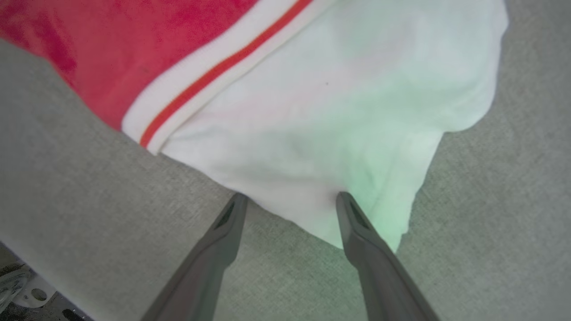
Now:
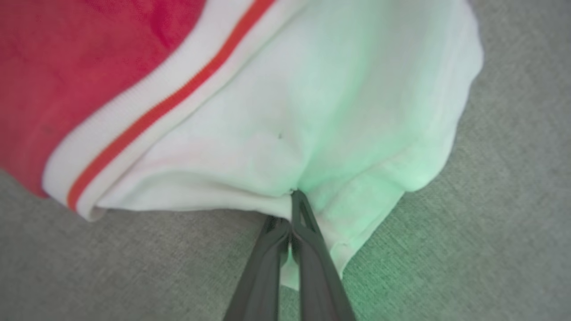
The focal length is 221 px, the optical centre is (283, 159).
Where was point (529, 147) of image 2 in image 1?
[531, 113]
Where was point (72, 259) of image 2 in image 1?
[150, 186]
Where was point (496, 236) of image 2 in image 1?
[498, 187]
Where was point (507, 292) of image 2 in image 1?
[505, 237]
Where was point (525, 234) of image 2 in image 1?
[523, 188]
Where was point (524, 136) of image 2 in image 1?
[528, 103]
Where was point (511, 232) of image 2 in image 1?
[512, 185]
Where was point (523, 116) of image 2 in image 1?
[528, 86]
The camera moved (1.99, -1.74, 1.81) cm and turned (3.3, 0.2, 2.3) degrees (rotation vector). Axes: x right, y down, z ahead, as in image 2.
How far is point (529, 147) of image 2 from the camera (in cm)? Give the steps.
Same point in image 1: (531, 113)
Lens distortion: too large to triangulate
Depth by eye ≈ 8.9 cm
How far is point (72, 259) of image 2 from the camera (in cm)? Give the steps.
Same point in image 1: (150, 186)
Lens distortion: too large to triangulate
Depth by eye ≈ 8.0 cm
